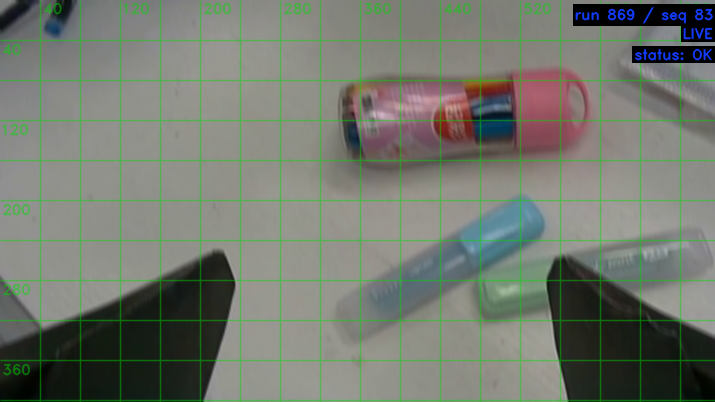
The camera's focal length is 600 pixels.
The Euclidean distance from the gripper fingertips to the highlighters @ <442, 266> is 0.16 m.
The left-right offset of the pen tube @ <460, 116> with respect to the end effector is 0.03 m right.
